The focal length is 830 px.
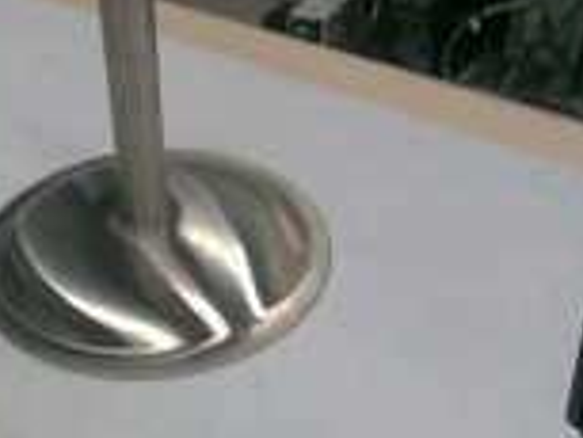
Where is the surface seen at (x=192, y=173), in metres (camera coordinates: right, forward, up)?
(-0.046, 0.379, 0.021)

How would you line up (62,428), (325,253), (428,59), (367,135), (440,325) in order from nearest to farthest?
(62,428)
(440,325)
(325,253)
(367,135)
(428,59)

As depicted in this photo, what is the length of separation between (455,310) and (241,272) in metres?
0.077

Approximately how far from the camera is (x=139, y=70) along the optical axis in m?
0.290

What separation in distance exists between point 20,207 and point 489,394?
0.682ft

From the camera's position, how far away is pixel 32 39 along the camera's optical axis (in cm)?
52.0

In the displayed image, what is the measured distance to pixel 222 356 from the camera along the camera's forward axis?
0.966 feet

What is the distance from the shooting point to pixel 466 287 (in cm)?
33.3

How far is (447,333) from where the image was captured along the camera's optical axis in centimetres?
31.3

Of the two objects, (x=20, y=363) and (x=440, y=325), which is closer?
(x=20, y=363)

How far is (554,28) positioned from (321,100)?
1.369 metres

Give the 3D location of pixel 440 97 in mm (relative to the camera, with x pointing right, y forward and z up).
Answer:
(72, 458, 63)

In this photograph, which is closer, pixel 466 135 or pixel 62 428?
pixel 62 428

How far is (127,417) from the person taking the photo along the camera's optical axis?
0.272m

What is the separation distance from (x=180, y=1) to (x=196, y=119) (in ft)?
6.509

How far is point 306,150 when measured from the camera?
0.412 meters

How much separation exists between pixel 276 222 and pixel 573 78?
1537mm

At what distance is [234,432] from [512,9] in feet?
5.066

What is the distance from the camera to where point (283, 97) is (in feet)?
1.492

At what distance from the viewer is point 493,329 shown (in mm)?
316

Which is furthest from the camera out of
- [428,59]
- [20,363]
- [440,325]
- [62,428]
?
[428,59]

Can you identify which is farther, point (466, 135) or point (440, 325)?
point (466, 135)

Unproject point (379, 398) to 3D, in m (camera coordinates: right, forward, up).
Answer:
(0.027, 0.286, -0.059)
